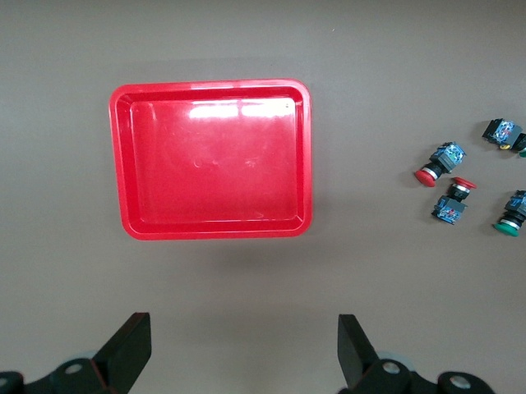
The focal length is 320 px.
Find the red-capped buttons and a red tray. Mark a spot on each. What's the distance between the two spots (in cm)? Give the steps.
Red-capped buttons: at (437, 162), depth ≈ 53.6 cm
Red tray: at (212, 158), depth ≈ 56.0 cm
Offset in the image plane ≈ 38.5 cm
Depth offset = 56.0 − 53.6 = 2.4 cm
Straight-line distance = √(offset in the image plane² + depth offset²) = √(38.5² + 2.4²) = 38.6 cm
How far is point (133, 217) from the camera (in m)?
0.56
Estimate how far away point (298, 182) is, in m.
0.56
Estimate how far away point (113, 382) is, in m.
0.11
